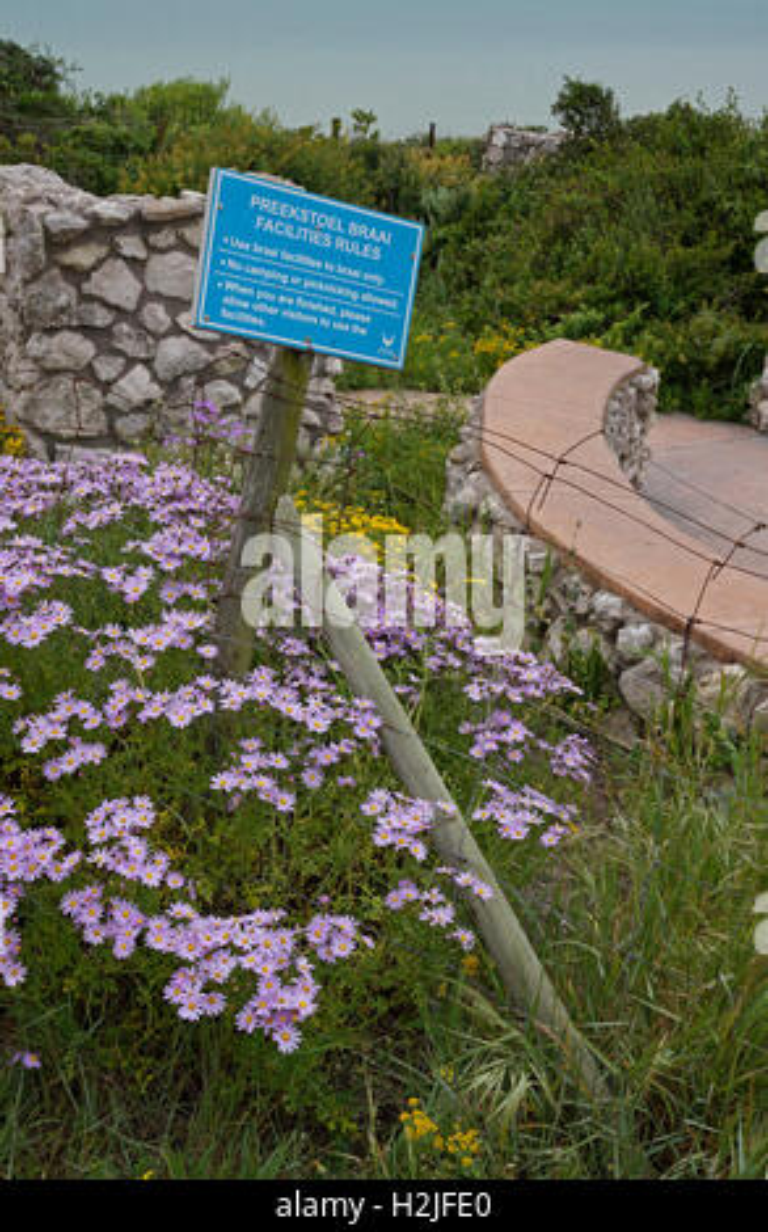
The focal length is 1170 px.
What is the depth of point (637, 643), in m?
4.488
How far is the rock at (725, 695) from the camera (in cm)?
409.4
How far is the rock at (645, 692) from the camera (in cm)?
442.6
